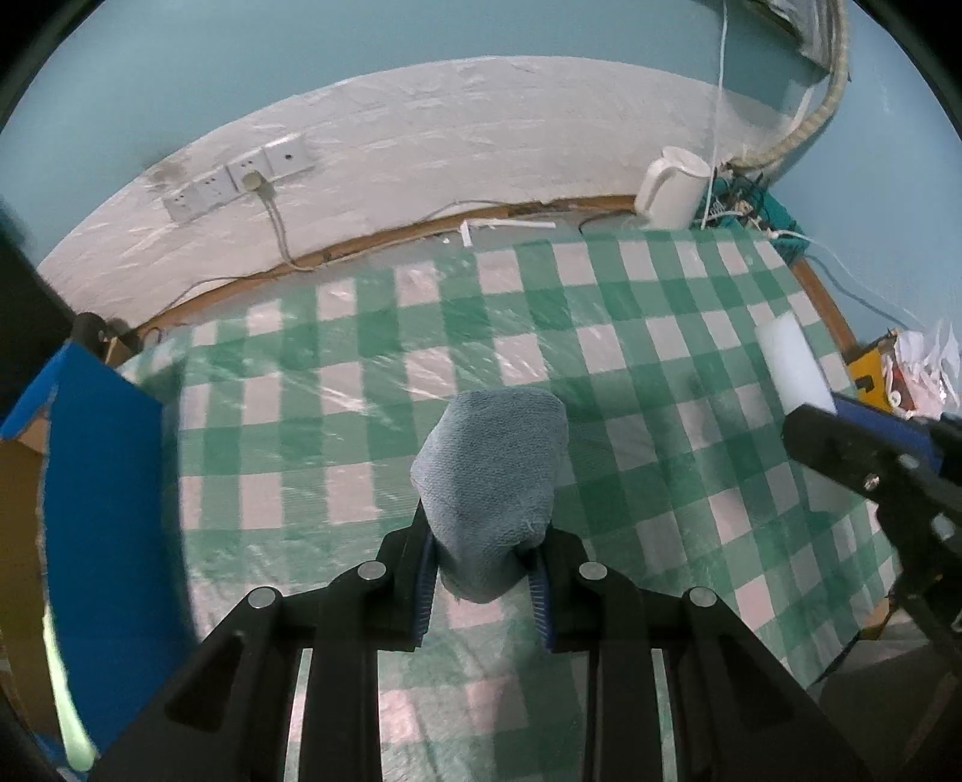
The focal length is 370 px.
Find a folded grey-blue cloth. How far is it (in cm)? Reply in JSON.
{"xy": [493, 476], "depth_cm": 9.3}
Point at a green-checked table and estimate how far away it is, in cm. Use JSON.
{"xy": [662, 373], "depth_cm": 24.3}
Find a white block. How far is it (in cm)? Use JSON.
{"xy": [791, 373], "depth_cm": 9.1}
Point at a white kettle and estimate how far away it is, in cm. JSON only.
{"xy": [671, 187], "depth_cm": 60.5}
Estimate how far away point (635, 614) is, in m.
0.06
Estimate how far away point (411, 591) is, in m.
0.07
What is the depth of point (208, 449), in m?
0.20
